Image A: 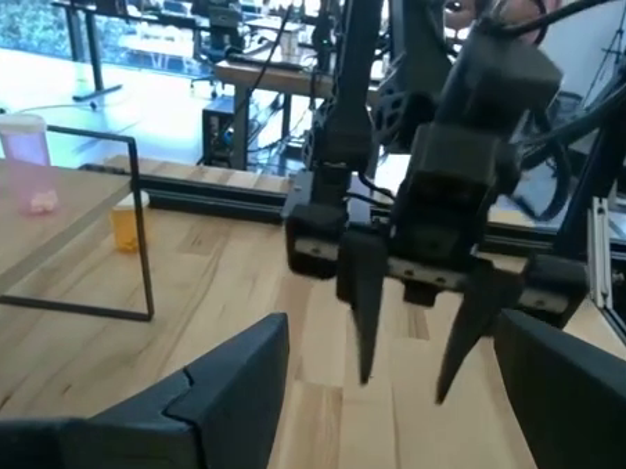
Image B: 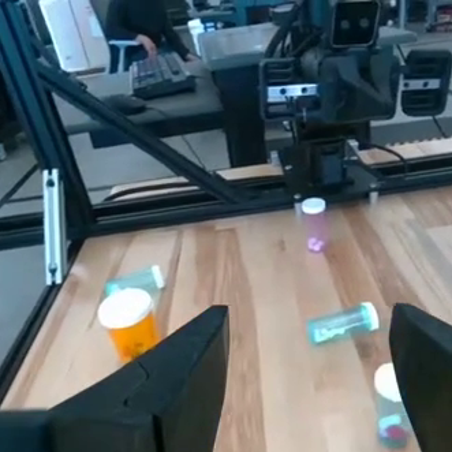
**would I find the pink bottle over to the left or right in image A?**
left

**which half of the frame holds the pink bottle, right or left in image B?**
right

